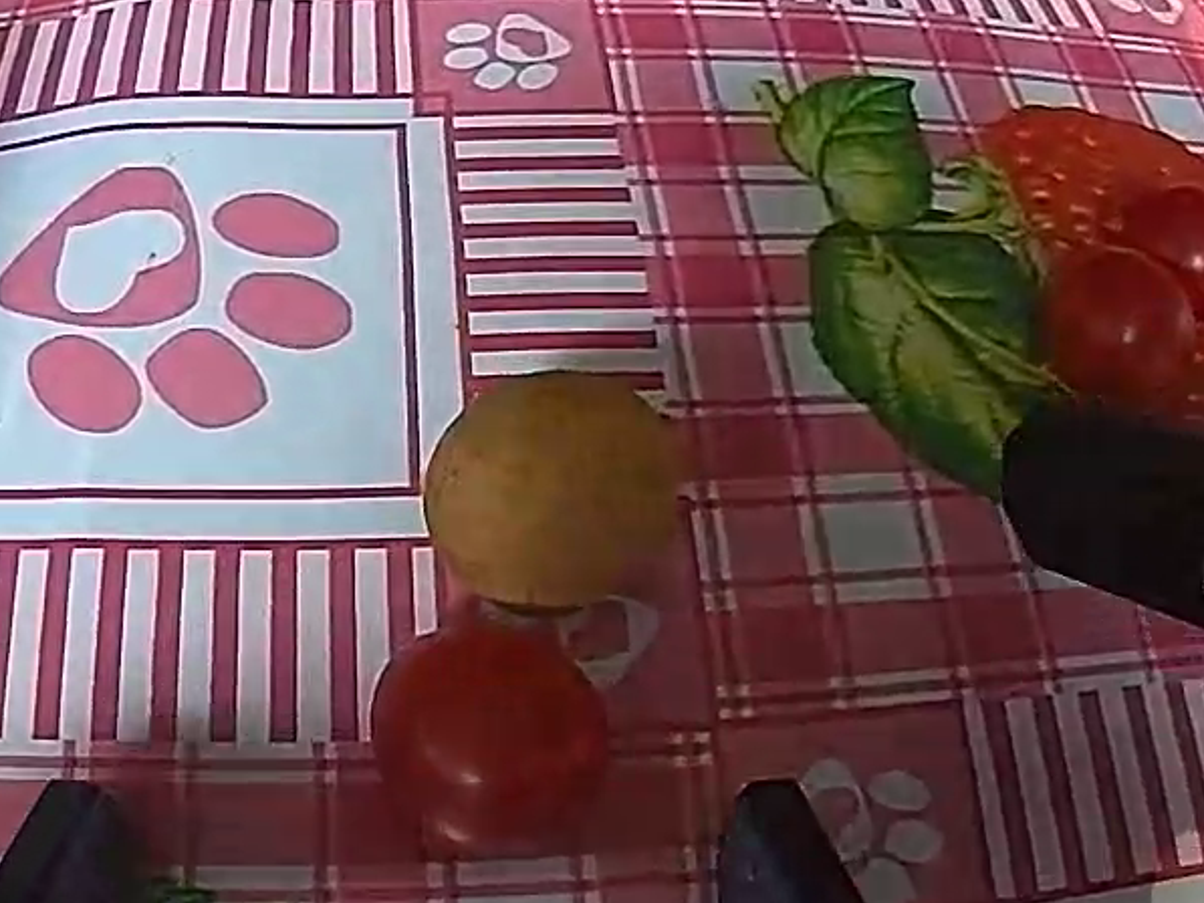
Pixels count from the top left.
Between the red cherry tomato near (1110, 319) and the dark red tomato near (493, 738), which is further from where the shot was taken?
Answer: the red cherry tomato
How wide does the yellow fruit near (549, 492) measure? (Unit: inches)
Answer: 1.1 inches
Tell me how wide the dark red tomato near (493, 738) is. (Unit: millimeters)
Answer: 22 millimeters
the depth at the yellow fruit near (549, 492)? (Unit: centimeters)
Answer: 12.5 centimeters
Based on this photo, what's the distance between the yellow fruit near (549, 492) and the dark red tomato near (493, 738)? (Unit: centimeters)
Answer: 2.6 centimeters
